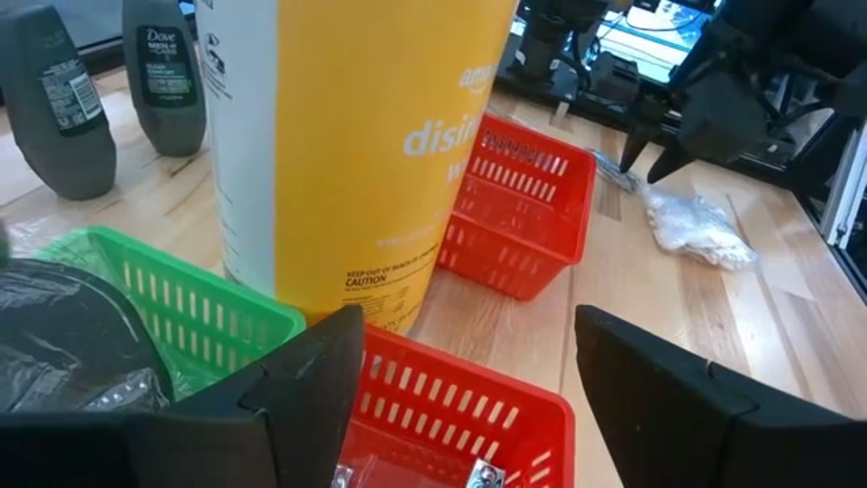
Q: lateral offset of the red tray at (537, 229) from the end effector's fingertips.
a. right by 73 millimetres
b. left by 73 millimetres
a
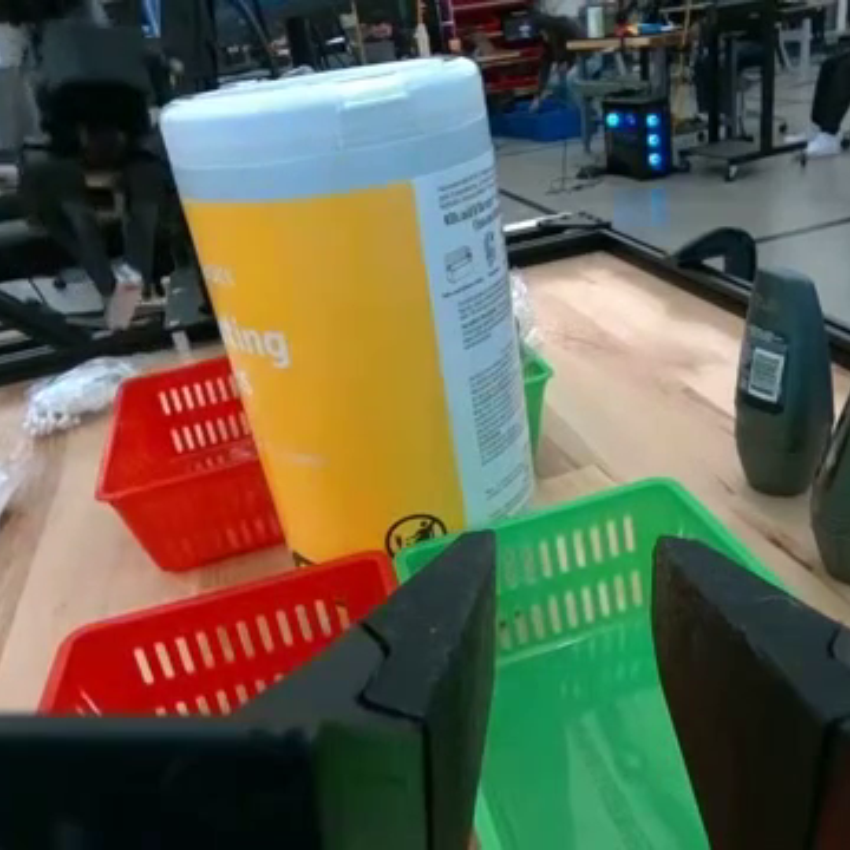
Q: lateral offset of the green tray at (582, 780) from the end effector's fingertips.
Right by 15 millimetres.
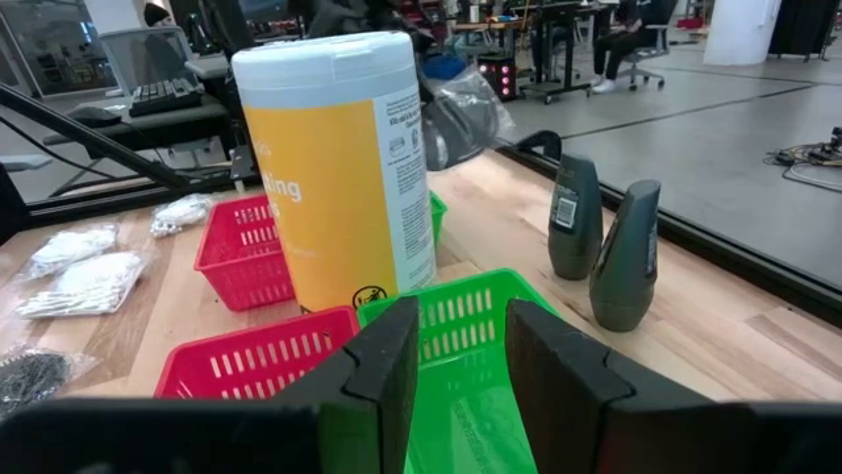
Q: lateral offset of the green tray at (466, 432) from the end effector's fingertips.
Right by 15 millimetres.
